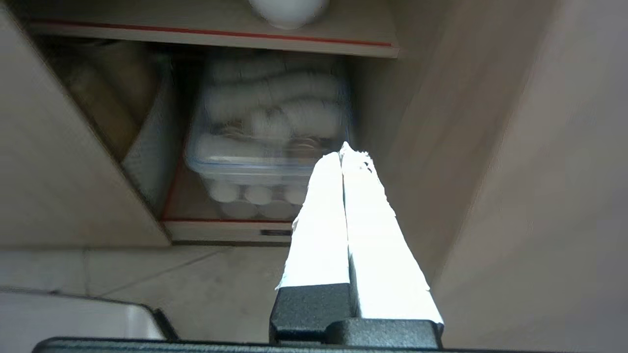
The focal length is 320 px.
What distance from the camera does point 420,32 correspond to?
37.1 cm

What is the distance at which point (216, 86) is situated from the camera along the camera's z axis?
66.0 centimetres

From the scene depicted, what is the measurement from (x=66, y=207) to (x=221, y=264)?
33.7 centimetres

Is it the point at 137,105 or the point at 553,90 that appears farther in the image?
the point at 137,105

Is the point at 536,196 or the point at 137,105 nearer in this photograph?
the point at 536,196

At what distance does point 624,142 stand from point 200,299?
0.749 metres

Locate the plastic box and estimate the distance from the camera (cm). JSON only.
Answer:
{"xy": [267, 142], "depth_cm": 61.5}

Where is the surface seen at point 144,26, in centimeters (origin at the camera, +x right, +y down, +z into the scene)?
(-22.8, -20.5, 41.7)

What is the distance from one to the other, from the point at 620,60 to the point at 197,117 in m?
0.594

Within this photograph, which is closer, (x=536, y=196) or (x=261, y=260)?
(x=536, y=196)

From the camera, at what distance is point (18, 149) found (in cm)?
41.8

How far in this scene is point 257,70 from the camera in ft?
2.302

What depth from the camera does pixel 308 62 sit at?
0.747 metres

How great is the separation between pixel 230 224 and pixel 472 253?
53.1 centimetres

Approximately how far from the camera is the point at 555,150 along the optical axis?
0.648 feet

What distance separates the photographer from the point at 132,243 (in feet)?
2.270

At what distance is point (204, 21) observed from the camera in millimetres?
436

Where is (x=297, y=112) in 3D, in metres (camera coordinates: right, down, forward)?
(-0.036, -0.137, 0.648)
